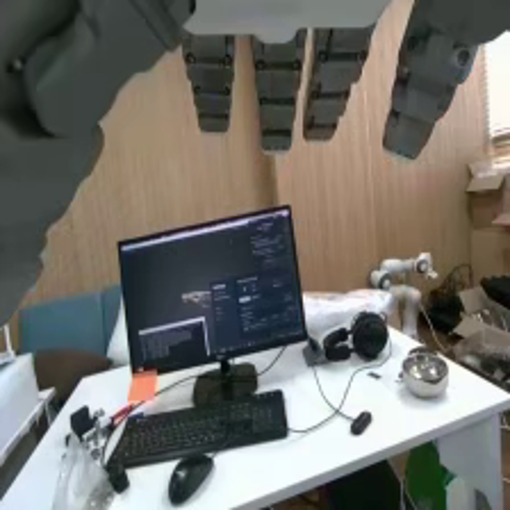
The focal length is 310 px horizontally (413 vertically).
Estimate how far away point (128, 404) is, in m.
0.994
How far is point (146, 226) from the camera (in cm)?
255.5
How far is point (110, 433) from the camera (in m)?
0.874
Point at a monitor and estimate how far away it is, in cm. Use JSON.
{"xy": [221, 290], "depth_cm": 96.6}
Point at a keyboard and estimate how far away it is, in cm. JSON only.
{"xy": [253, 417], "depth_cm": 80.3}
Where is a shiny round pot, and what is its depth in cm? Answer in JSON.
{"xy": [424, 374], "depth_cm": 79.2}
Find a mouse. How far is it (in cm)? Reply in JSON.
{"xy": [190, 474], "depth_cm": 64.1}
